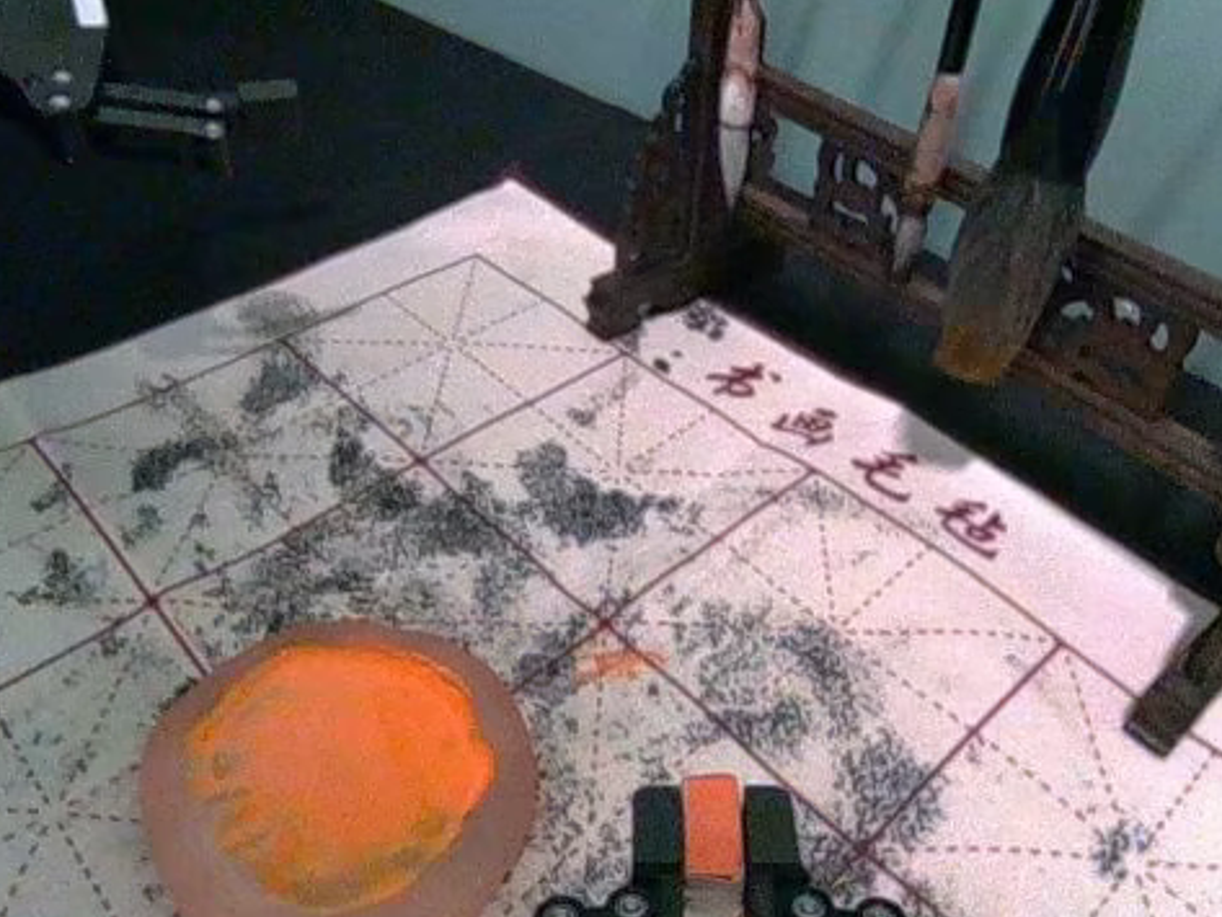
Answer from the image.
Looking at the orange ink @ 339,760, how wide is it?
a) 6.7 cm
b) 12.4 cm
c) 22.9 cm
a

how far away is the orange ink @ 339,760 from the camera in this shot
a) 3.7 cm
b) 13.5 cm
c) 7.1 cm
d) 25.8 cm
d

